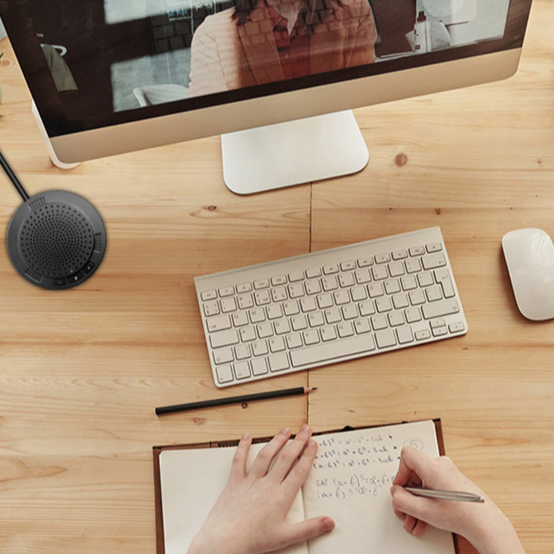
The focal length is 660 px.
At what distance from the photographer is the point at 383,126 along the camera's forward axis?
923 mm

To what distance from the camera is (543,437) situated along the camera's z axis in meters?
0.77

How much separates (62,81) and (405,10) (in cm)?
37

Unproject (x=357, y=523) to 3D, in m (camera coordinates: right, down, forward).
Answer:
(0.09, 0.28, 0.74)

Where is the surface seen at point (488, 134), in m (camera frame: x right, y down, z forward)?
(0.30, -0.20, 0.92)

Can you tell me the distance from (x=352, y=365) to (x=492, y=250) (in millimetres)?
242

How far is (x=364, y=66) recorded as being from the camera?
0.74 metres

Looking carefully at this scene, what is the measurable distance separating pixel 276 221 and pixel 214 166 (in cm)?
12

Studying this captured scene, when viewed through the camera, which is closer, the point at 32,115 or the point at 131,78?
the point at 131,78

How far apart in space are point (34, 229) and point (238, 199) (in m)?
0.27

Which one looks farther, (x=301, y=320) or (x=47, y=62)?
(x=301, y=320)

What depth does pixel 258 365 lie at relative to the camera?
795 millimetres

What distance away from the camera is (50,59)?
0.67 m

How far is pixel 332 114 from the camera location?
0.91m

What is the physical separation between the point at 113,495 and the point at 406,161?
1.87 ft

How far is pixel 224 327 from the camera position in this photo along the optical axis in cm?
81

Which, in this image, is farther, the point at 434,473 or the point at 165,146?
the point at 165,146

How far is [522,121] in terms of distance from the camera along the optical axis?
3.02 ft

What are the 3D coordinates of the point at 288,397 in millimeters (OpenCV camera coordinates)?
(14, 146, 795)

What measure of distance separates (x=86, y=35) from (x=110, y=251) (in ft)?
0.96

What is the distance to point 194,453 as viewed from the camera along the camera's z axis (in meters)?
0.77
